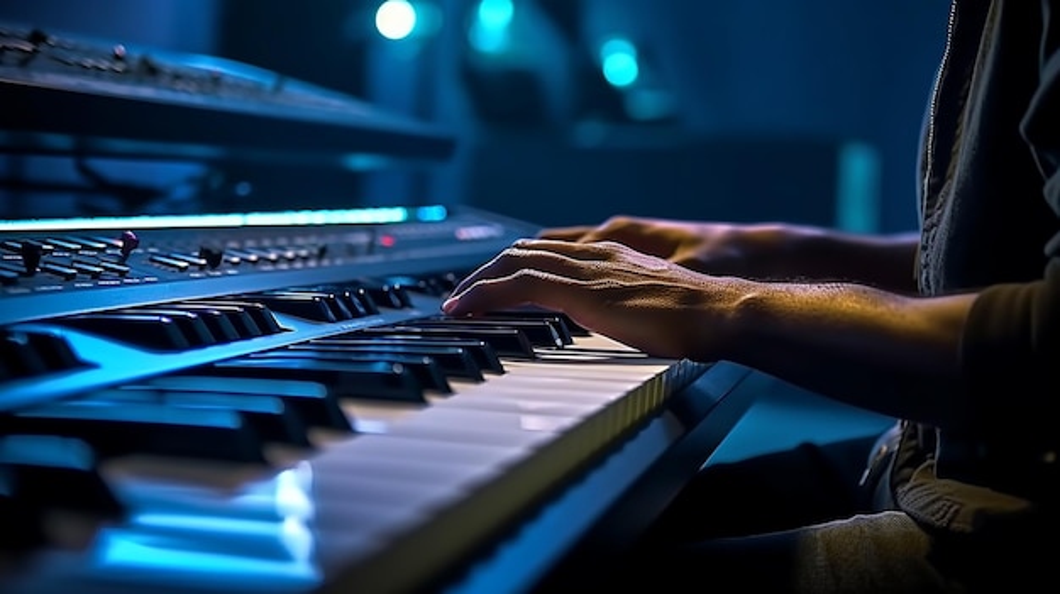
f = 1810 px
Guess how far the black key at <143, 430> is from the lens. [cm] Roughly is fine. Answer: ~59 centimetres.
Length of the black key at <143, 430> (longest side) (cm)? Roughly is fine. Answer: ~9 centimetres.
